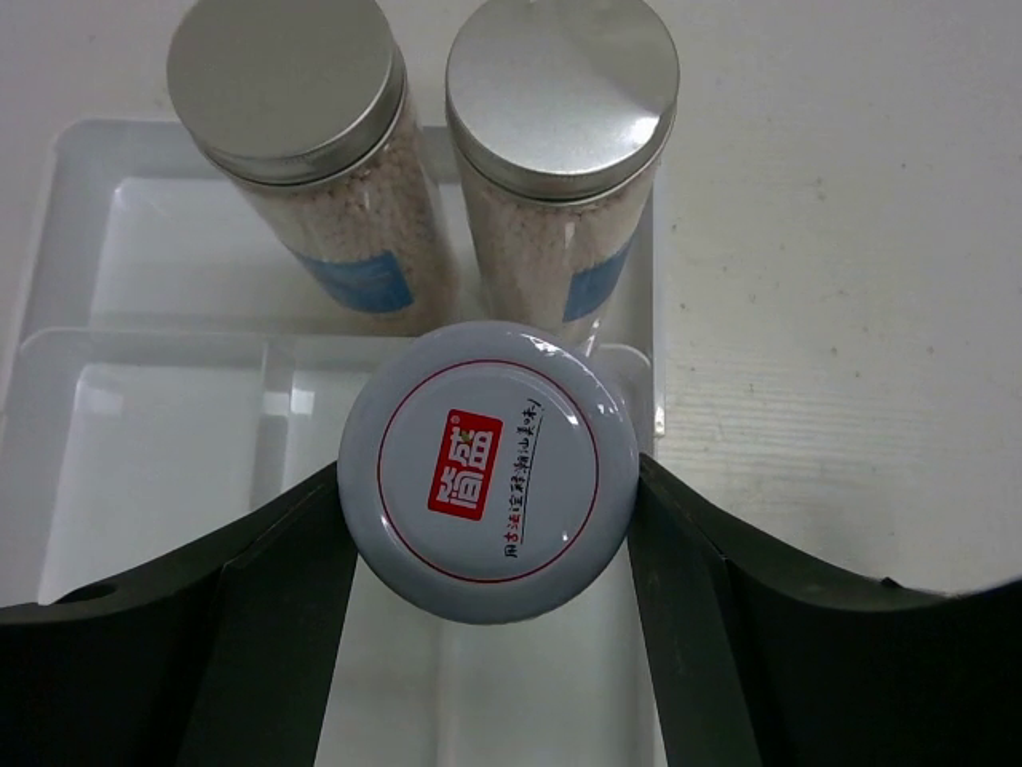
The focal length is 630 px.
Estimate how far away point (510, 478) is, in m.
0.126
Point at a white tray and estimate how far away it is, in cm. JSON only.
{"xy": [179, 392], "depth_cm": 28.8}
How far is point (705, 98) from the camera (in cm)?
32.3
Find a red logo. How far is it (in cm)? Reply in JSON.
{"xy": [470, 440], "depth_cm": 12.7}
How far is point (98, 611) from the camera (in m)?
0.061
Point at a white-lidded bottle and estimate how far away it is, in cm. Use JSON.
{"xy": [289, 88], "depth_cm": 15.3}
